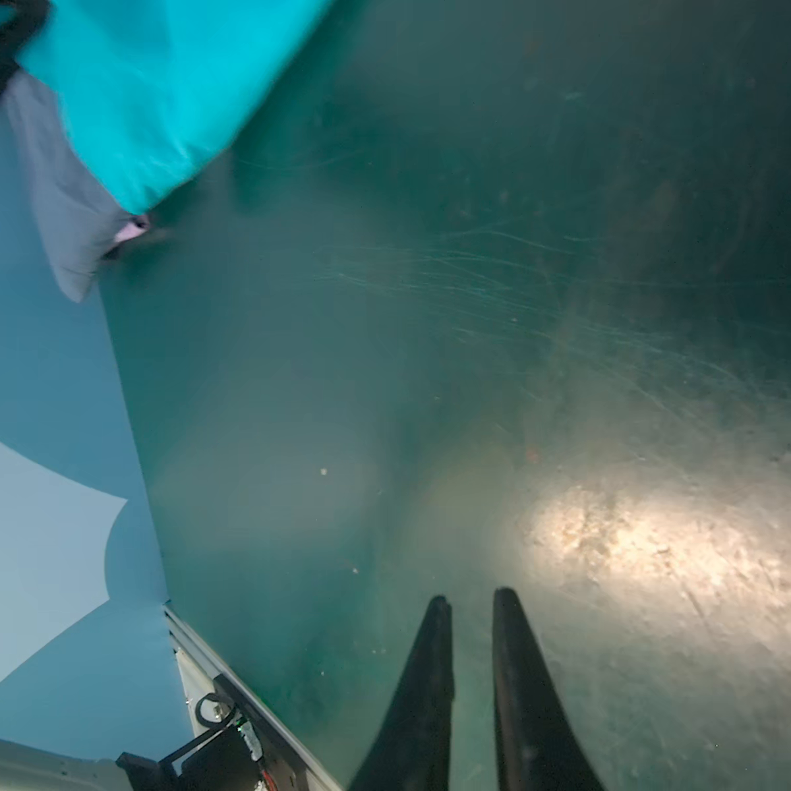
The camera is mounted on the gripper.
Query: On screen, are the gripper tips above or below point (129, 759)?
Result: Above
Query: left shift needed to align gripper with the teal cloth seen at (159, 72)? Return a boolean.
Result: True
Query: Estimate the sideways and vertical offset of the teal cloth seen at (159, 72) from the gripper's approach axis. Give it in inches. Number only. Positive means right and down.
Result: (-6.1, -4.5)
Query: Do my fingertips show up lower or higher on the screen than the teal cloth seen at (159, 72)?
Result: Lower
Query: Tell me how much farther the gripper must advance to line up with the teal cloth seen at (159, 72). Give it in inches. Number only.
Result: 8.4
